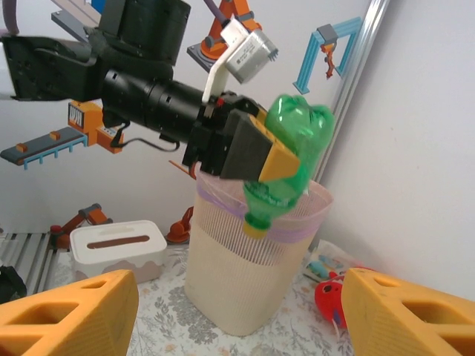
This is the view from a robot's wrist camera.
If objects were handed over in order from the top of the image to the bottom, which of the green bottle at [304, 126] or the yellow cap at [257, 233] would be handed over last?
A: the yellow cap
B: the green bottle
A
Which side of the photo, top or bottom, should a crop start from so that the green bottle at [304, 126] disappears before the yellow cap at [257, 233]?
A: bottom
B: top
B
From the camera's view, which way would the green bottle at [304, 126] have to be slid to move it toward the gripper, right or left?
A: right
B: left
B
